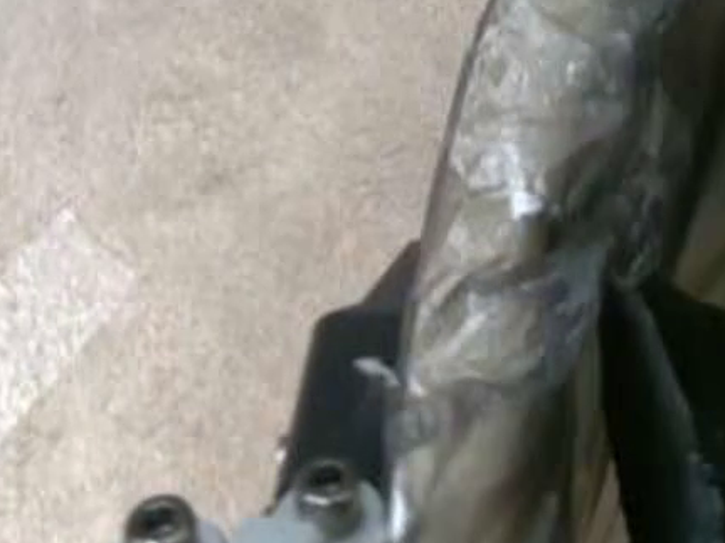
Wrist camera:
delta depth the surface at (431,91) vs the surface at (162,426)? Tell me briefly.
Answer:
It's 0.049 m deeper.
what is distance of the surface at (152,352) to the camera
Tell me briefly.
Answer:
Roughly 0.331 m from the viewpoint.
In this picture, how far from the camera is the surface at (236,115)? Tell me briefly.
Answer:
It's about 0.366 m away.
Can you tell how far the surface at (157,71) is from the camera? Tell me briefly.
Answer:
I'd estimate 0.375 m.
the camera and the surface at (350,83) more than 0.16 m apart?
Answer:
Yep.
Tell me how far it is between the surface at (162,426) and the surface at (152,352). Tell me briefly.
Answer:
About 0.024 m.
